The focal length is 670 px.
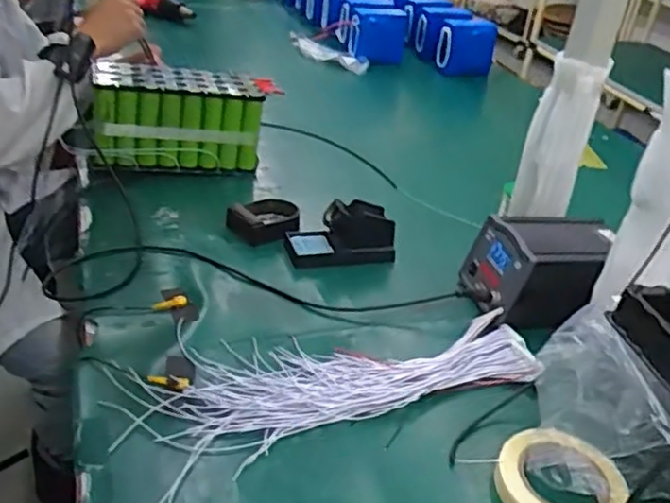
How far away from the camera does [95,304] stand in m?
0.772

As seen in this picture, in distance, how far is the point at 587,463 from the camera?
24.66 inches

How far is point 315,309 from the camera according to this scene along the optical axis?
810 mm

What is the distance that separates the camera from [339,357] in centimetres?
72.8

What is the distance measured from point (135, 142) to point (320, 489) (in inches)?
26.04

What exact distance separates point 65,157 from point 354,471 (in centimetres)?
92.7

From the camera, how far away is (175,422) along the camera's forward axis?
2.061 ft

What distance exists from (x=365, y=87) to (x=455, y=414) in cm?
118.9

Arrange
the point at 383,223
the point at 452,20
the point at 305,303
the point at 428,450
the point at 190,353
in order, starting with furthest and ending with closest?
the point at 452,20 > the point at 383,223 > the point at 305,303 > the point at 190,353 > the point at 428,450

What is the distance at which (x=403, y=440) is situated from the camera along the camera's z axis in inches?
25.81

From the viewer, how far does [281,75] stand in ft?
5.835

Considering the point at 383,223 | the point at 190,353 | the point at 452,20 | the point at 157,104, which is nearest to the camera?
the point at 190,353

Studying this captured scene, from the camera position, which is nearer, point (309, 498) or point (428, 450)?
point (309, 498)

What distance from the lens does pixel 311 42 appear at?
180.3 cm

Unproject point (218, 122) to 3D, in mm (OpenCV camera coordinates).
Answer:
(-188, -208, 1075)

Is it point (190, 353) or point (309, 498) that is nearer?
point (309, 498)

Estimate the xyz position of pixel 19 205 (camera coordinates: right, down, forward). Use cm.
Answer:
(-55.2, -8.0, 116.5)

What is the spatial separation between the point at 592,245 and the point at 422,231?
32.8cm

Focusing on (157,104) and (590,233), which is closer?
(590,233)

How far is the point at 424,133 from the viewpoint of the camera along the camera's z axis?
1.866m

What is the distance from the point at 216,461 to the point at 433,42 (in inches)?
56.79

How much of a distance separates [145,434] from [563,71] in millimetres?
636

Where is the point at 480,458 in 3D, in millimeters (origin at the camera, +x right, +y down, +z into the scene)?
(140, 199, 640)
